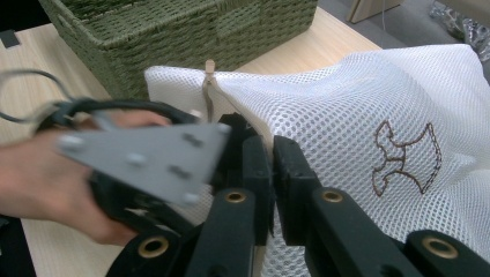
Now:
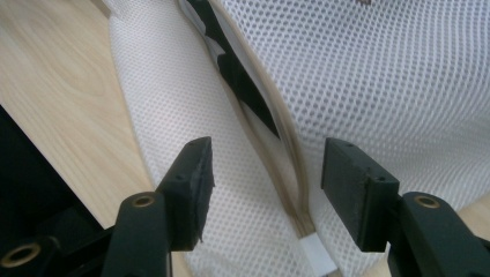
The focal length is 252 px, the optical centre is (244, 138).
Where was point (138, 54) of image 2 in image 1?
hidden
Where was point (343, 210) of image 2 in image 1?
on the gripper
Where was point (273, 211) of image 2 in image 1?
out of view
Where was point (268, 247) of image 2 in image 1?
out of view
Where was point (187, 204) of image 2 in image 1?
on the gripper
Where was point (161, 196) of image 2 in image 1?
on the gripper
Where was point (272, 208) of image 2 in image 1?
out of view
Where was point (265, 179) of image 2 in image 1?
out of view
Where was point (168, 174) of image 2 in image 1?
on the gripper
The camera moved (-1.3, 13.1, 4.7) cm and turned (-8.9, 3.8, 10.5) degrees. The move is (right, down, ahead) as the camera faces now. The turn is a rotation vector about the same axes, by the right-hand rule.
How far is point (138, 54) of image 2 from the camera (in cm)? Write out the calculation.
In image 1: hidden, so can't triangulate
Depth ≈ 23.2 cm
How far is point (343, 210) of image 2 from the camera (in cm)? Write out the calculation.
In image 1: it moves with the camera, so can't triangulate
Depth ≈ 8.6 cm
